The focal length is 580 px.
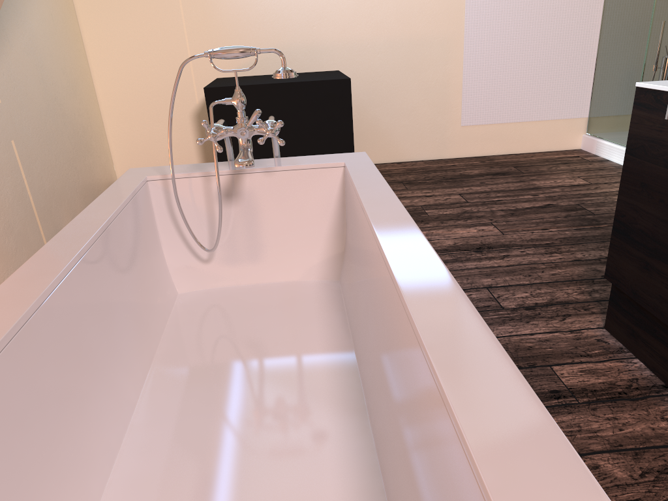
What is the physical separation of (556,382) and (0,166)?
2709 mm

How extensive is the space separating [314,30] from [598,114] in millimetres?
2357

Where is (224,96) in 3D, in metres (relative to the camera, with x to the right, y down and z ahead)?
(-0.66, -1.06, 3.45)

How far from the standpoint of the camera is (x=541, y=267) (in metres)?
2.64

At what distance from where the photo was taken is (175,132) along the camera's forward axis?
4587mm

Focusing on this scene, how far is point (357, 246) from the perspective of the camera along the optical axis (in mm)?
1580

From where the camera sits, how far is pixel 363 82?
14.9 feet

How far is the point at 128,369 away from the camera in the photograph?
4.42ft

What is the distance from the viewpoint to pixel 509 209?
11.3ft

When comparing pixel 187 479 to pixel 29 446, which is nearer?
pixel 29 446

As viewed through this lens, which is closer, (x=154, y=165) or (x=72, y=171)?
(x=72, y=171)

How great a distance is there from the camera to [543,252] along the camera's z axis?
280cm

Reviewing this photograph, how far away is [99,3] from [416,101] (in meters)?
2.47

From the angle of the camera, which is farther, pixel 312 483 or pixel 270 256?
pixel 270 256

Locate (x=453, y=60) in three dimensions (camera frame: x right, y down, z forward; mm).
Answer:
(941, -1671, 4542)

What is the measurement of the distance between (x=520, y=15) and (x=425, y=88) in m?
0.89

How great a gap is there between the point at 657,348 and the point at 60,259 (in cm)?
169

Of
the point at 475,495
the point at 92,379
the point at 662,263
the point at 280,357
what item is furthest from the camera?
the point at 662,263

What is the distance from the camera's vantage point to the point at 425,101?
465 centimetres

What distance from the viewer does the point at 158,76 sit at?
441cm

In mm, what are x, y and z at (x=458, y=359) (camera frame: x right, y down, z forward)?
(157, 109, 730)

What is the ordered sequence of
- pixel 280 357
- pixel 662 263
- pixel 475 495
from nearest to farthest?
pixel 475 495 → pixel 280 357 → pixel 662 263

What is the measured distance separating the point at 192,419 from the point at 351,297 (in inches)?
23.2
